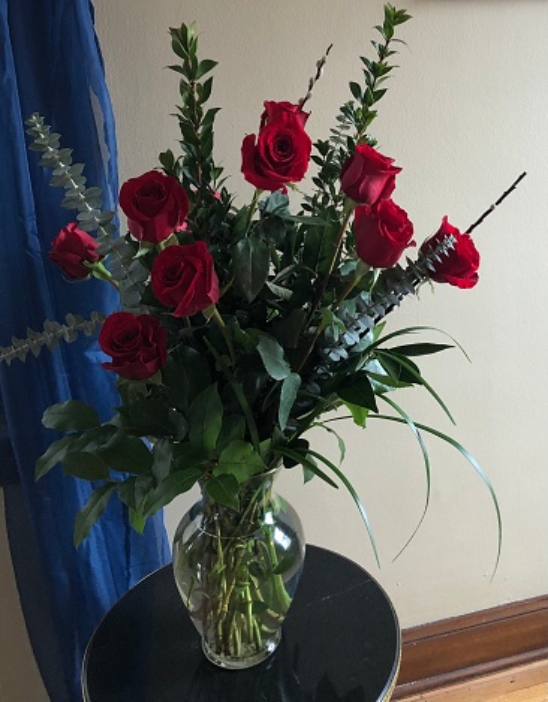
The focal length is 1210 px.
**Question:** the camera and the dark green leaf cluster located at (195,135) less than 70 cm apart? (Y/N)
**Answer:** N.

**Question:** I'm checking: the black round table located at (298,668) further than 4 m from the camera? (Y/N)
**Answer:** N.

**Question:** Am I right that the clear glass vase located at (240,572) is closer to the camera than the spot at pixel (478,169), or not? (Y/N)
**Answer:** Y.

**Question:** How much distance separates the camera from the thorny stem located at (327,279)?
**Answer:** That's 1.468 m.

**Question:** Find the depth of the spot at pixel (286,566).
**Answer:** 1.623 m from the camera.

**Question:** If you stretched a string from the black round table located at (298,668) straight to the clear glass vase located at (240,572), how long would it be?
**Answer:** About 0.197 m, straight-line.

